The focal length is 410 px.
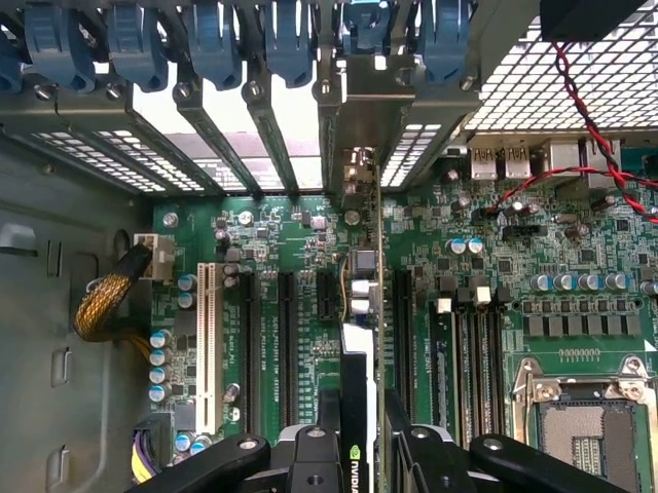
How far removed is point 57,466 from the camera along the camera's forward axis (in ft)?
0.506

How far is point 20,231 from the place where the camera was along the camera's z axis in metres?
0.139

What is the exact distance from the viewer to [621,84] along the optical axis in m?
0.148

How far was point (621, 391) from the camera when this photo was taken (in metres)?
0.211

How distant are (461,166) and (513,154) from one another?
0.087 feet

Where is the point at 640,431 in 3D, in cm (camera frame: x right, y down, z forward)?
(16.4, 9.5, 21.1)

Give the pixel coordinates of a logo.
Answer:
[354,452]

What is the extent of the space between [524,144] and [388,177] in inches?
2.90

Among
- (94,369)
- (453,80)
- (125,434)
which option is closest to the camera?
(453,80)

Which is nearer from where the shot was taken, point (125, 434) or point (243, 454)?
point (243, 454)

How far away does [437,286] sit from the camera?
0.220 metres

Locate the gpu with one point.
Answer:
(377, 307)

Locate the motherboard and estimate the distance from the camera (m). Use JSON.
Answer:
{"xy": [576, 268], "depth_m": 0.220}

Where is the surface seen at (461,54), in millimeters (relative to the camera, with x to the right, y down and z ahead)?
(35, -51, 104)

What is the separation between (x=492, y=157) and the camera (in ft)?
0.687

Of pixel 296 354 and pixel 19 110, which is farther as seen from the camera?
pixel 296 354

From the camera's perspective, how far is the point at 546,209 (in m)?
0.223

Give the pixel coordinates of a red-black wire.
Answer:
(586, 112)

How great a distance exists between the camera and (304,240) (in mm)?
223

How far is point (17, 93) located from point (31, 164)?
0.037 meters

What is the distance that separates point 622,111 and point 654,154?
0.071 meters
